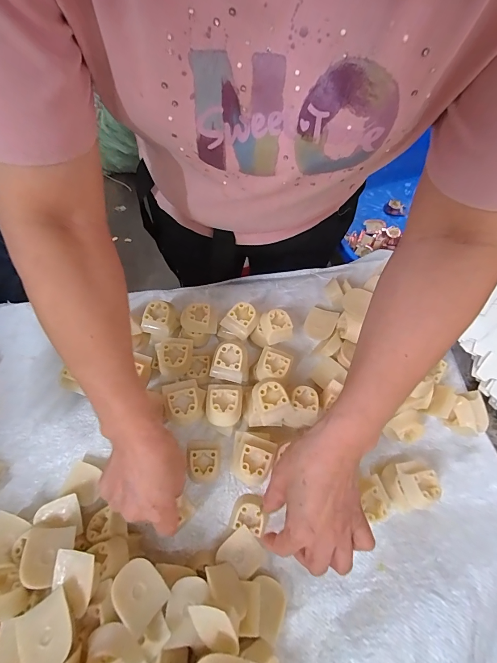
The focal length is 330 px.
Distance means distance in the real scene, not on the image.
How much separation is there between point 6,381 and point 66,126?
13.63 inches

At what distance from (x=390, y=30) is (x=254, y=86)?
0.257 ft

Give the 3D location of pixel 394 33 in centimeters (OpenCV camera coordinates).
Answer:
(7.4, -15.2, 16.6)

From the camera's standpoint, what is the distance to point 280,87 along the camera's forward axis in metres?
0.203

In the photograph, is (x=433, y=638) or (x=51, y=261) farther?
(x=433, y=638)

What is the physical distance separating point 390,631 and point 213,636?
173 mm

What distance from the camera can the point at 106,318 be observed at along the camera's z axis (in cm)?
25.9

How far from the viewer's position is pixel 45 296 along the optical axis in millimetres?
236

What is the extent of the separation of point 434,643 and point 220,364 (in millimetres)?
330

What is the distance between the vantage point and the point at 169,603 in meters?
0.290

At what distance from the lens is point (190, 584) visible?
0.304 m

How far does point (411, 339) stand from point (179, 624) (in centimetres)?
30.6

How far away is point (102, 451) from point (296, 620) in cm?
27.0

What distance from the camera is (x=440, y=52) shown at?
6.79 inches

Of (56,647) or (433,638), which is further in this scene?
(433,638)

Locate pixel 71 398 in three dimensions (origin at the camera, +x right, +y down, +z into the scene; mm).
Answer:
(-220, 82, 406)

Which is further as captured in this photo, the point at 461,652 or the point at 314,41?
the point at 461,652

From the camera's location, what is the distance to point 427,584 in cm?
33.7

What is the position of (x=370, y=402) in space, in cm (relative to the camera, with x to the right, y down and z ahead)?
(9.3, 5.4, 25.5)

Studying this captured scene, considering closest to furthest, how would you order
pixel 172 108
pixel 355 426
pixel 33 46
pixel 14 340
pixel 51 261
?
pixel 33 46 < pixel 172 108 < pixel 51 261 < pixel 355 426 < pixel 14 340

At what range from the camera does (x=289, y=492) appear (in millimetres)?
271

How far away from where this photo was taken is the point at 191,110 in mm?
204

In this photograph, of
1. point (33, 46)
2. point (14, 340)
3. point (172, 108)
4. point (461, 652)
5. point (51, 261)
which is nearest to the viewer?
point (33, 46)
